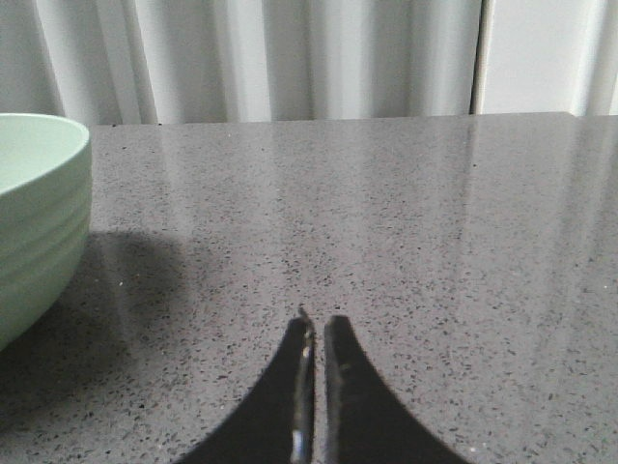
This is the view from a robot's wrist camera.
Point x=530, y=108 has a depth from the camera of 61.6 centimetres.
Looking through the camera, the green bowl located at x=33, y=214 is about 18.6 centimetres away.
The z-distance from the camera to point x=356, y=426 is 7.0 centimetres.
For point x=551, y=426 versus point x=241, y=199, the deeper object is point x=241, y=199.
